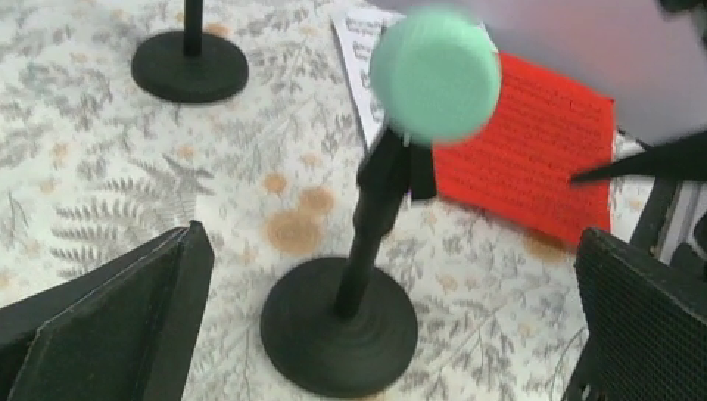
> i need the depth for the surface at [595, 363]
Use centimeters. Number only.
47.9
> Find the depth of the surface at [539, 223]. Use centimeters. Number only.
55.5
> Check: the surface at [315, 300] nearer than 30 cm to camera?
no
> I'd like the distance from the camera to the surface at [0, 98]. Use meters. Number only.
0.551
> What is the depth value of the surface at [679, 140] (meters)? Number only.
0.221
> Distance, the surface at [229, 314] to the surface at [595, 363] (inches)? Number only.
10.8
